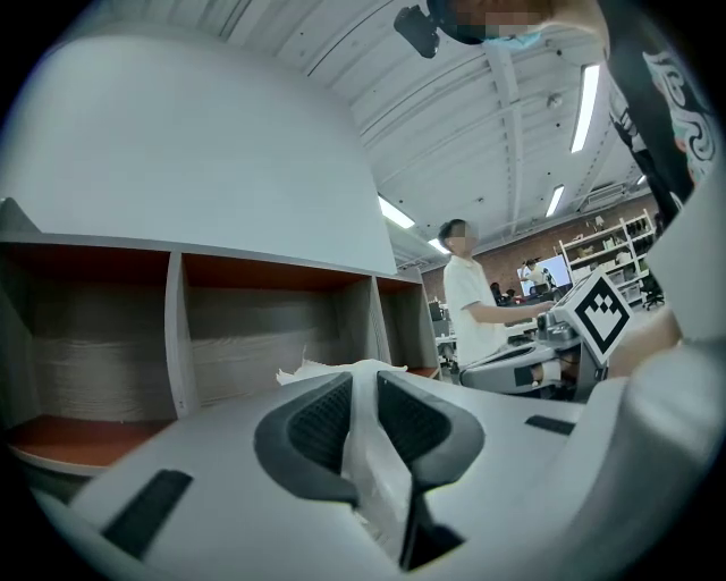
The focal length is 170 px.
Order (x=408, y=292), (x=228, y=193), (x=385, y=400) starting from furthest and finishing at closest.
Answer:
(x=408, y=292) → (x=228, y=193) → (x=385, y=400)

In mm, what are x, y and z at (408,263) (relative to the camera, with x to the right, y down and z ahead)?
(1114, -663, 4047)

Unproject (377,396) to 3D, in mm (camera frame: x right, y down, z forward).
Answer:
(9, 70, 102)

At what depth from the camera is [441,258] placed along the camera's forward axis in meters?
4.040

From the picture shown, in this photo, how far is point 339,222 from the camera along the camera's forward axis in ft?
1.615

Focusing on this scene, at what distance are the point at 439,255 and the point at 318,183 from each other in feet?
13.691

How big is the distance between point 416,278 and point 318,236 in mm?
312

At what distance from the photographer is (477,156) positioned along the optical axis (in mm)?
1449

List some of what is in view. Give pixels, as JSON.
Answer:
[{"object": "white pack", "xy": [365, 437]}]

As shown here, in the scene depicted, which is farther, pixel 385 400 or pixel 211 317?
pixel 211 317

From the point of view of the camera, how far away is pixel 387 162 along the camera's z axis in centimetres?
154.1

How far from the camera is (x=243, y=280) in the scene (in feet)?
0.748

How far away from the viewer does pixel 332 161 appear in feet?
1.802

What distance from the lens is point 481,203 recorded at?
2346mm

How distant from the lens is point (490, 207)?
95.83 inches

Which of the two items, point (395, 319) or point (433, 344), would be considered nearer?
point (433, 344)

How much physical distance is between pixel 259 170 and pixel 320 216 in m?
0.195

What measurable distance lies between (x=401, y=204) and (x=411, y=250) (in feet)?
5.562
